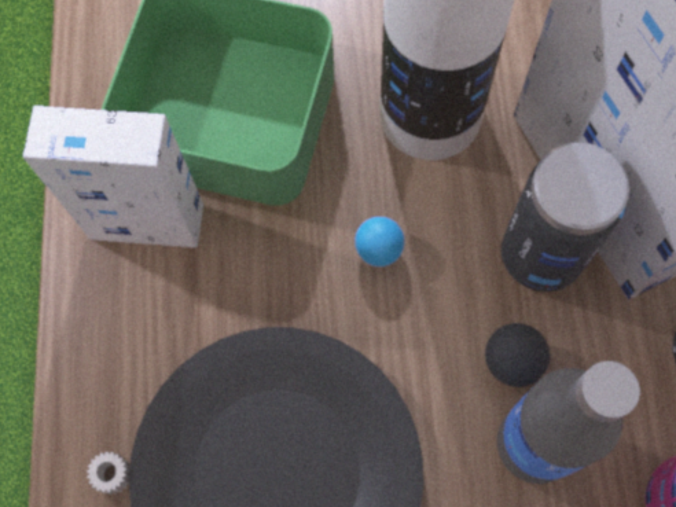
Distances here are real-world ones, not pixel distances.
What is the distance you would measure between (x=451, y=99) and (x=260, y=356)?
0.246 metres

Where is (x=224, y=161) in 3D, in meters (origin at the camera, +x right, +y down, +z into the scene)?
(-0.087, -0.071, 0.736)

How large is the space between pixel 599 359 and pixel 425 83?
0.258 meters

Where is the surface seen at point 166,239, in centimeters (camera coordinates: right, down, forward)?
(-13.9, -1.1, 78.0)

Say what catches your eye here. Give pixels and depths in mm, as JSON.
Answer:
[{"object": "ball", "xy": [379, 241], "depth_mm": 751}, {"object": "bottle", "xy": [566, 422], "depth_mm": 569}, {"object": "gear", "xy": [99, 473], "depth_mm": 725}]

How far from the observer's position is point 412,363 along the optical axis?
0.760 metres

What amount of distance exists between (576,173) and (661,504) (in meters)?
0.240

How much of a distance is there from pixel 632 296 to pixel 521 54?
0.234m

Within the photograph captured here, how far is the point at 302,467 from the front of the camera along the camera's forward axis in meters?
0.732

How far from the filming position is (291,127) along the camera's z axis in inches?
32.38

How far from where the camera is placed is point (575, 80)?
680mm

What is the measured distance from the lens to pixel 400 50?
2.194 ft

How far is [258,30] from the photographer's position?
830 mm

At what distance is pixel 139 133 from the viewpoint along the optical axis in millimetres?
639

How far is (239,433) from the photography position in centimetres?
74.1
